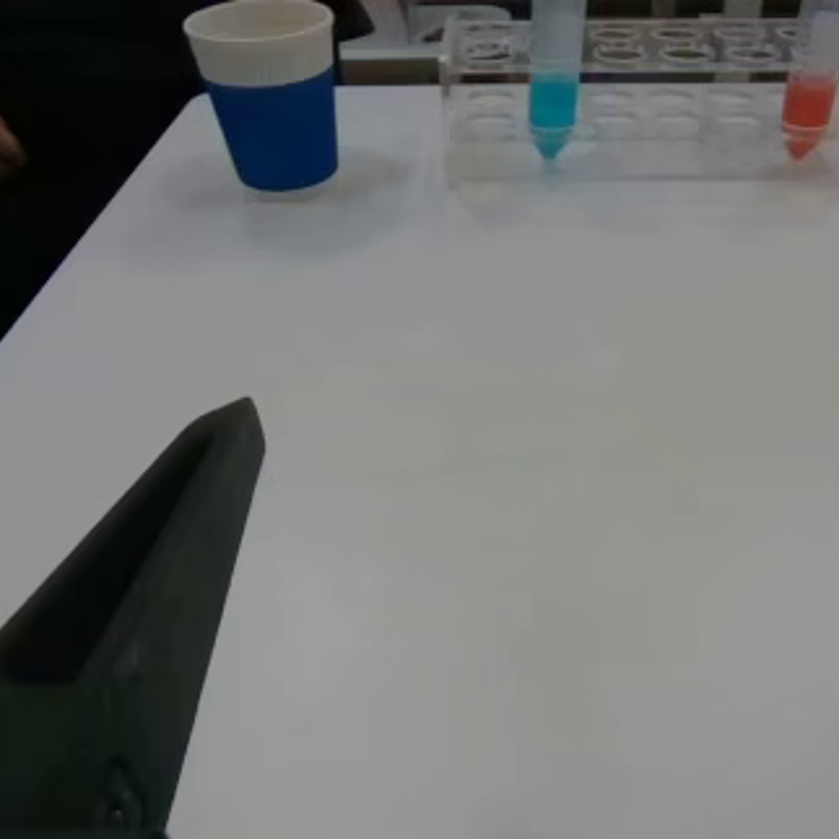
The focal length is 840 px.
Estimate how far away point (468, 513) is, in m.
0.311
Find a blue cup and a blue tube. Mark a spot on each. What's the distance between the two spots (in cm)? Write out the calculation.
Blue cup: at (263, 48), depth ≈ 41.9 cm
Blue tube: at (551, 125), depth ≈ 47.7 cm
Offset across the image ≈ 14.8 cm
Depth offset = 47.7 − 41.9 = 5.8 cm
Distance = √(offset across the image² + depth offset²) = √(14.8² + 5.8²) = 15.9 cm
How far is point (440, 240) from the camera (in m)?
0.453
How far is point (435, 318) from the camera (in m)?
0.400
